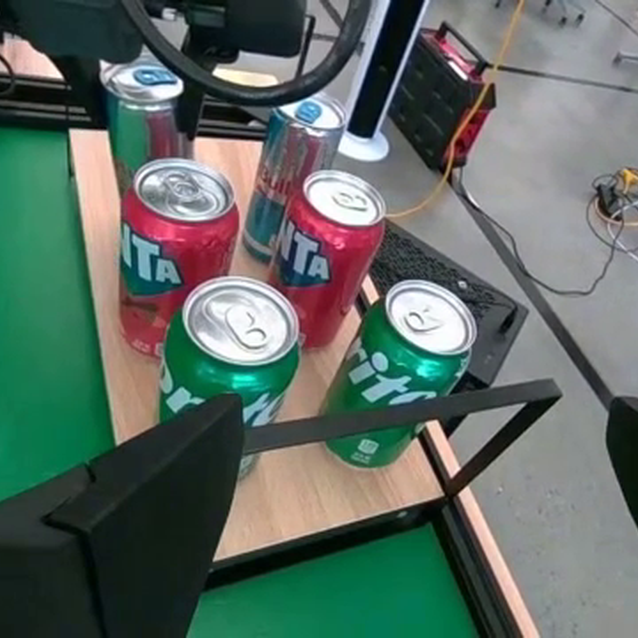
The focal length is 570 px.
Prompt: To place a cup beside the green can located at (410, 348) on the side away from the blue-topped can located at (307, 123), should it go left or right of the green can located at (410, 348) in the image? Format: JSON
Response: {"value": "right"}

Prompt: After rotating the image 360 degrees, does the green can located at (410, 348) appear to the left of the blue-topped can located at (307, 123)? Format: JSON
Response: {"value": "no"}

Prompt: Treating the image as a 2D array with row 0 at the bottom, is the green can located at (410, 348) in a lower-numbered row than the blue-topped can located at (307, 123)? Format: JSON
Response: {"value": "yes"}

